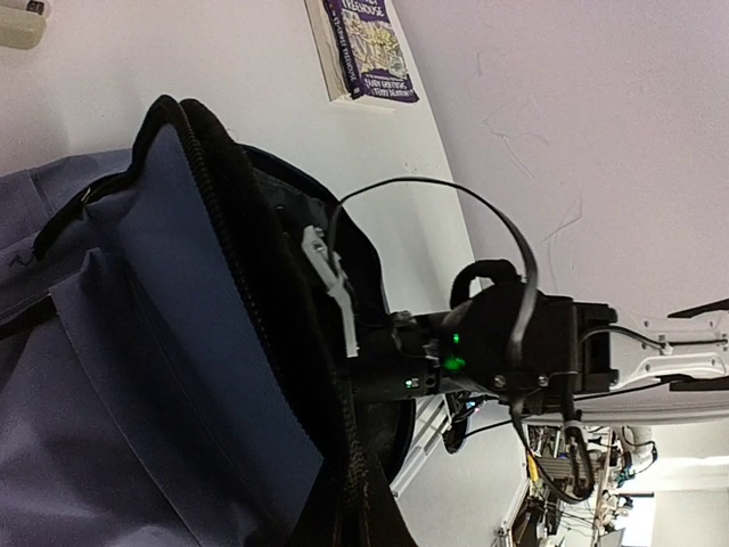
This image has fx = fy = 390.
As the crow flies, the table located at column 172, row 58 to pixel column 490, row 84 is 55.0 centimetres.
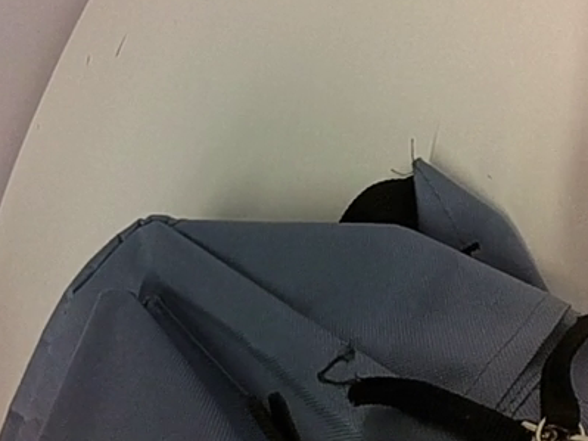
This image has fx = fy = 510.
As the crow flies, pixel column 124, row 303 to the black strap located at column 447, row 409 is 13.9 centimetres.
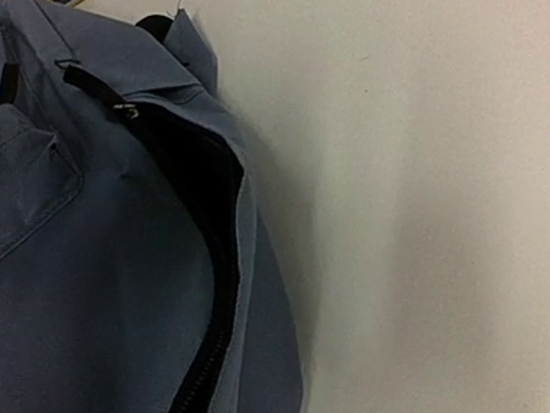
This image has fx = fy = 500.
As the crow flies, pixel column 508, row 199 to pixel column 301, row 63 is 14.7 centimetres.
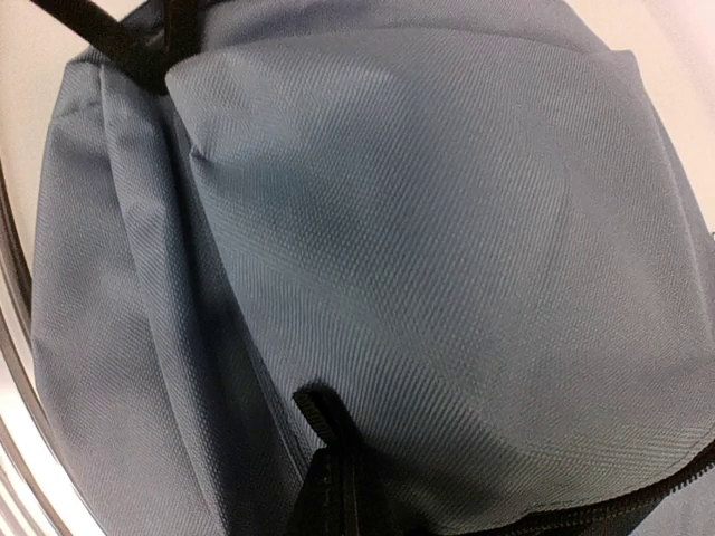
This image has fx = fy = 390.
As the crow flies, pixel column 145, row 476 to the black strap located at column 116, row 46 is 12.7 centimetres.
